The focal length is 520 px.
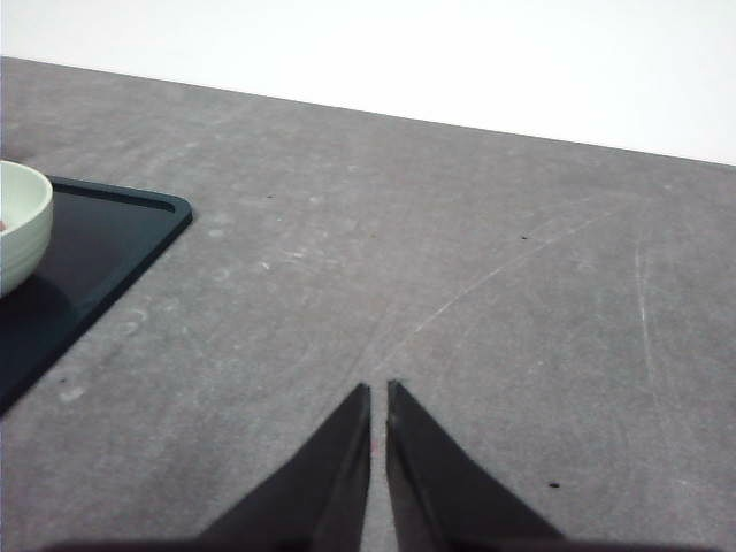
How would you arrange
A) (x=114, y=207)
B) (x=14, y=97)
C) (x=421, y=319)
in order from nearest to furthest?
(x=421, y=319), (x=114, y=207), (x=14, y=97)

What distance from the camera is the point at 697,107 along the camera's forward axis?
648 millimetres

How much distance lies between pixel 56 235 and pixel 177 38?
0.429 m

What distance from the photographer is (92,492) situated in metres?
0.219

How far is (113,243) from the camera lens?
370 mm

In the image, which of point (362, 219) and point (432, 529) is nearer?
point (432, 529)

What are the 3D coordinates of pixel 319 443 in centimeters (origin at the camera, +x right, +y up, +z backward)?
(-1.1, -3.0, -9.4)

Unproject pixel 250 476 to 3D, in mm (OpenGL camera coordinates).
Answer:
(-57, -90, -234)

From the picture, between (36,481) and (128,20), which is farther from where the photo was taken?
(128,20)

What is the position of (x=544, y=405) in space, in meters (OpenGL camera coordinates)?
(0.093, -0.073, -0.291)

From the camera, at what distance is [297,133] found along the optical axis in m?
0.607

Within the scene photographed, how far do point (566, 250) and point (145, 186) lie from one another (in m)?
0.367

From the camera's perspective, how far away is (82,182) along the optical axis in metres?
0.432

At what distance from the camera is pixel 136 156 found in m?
0.505

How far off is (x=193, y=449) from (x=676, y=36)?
671 mm

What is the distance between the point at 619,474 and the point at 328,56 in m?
0.595

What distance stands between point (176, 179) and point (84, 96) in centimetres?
27.0

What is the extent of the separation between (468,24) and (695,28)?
0.259 metres

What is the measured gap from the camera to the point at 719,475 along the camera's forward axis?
263 mm

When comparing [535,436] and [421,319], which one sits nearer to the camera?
[535,436]

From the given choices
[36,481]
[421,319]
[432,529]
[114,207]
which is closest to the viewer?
[432,529]

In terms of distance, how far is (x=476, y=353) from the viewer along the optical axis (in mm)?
320

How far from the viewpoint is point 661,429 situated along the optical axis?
0.285 metres
